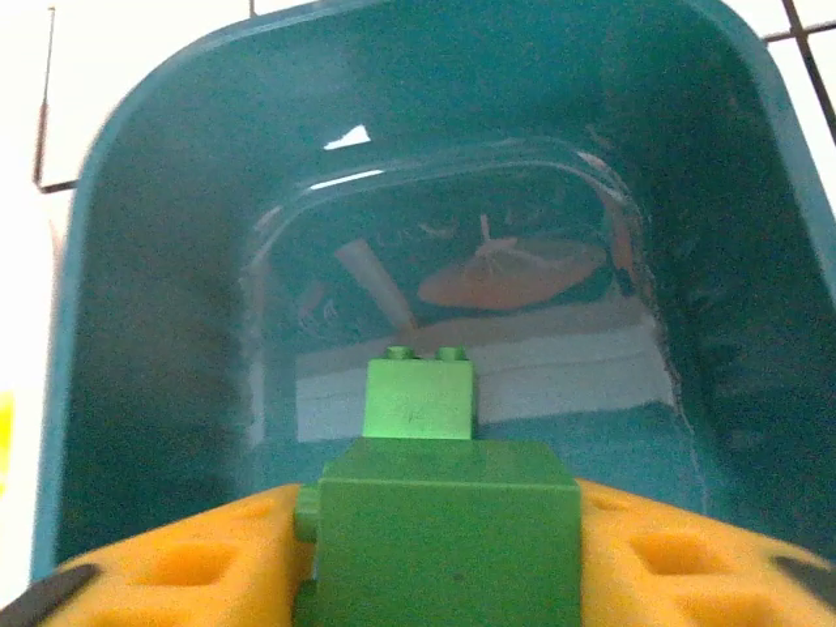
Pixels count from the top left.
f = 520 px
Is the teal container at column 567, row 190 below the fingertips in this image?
no
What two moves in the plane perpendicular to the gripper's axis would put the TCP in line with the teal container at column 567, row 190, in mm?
right: 47, then up: 35
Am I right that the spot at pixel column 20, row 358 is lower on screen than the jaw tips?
no
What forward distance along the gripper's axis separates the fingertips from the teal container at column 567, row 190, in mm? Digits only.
102
